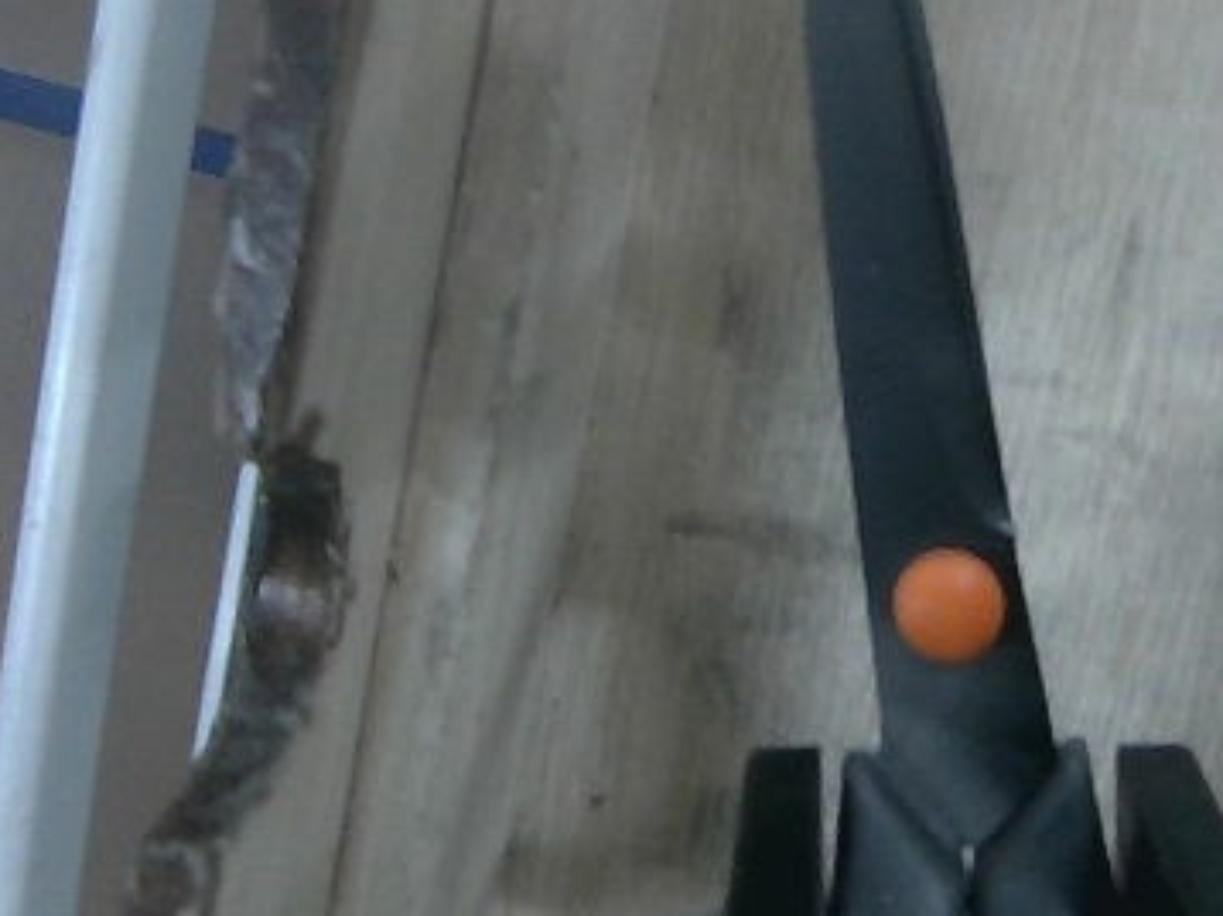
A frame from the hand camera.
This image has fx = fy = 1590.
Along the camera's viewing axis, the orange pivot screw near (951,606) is 6 inches out.
